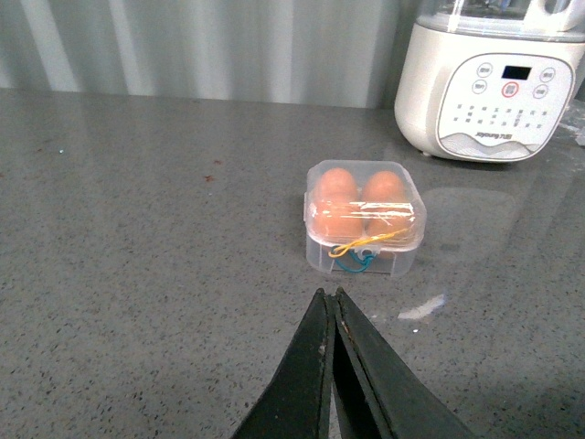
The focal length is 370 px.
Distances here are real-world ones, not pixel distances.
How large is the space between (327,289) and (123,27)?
63.2cm

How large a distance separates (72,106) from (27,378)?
59.2cm

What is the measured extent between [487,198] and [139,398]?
42.7 centimetres

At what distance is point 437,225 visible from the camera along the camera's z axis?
39.0 centimetres

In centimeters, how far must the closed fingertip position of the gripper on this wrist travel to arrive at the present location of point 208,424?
14.7

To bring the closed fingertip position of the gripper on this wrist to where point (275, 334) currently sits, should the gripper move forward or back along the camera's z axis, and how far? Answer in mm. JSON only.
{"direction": "forward", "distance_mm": 155}

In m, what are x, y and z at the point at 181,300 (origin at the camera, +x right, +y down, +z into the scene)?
(-0.084, 0.058, 0.278)

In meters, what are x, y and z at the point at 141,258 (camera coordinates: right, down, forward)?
(-0.131, 0.029, 0.317)

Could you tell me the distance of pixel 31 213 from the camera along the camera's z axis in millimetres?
367

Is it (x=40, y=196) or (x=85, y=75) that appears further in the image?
(x=85, y=75)

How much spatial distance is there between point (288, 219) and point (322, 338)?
305mm

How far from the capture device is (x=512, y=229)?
0.393m

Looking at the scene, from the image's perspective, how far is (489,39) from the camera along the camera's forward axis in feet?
1.364

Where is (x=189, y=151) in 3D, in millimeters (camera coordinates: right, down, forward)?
(-144, -104, 513)

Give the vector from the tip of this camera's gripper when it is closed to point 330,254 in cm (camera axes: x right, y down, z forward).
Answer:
(2.1, 0.2, 18.5)

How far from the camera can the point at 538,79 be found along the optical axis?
0.427 meters

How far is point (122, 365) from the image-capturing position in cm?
23.0

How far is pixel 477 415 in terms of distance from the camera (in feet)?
0.708

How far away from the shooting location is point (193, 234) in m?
0.351

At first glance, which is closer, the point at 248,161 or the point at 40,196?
the point at 40,196

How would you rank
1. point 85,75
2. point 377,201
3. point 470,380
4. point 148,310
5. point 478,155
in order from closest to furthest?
point 470,380
point 148,310
point 377,201
point 478,155
point 85,75

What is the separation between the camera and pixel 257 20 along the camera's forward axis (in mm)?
646

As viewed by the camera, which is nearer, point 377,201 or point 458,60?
point 377,201

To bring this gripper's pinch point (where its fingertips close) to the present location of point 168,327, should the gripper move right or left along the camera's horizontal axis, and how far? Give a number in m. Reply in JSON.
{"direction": "left", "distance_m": 0.096}

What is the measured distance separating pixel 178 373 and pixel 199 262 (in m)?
0.109

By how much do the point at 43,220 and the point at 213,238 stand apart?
0.566ft

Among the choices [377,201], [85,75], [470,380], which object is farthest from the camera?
[85,75]
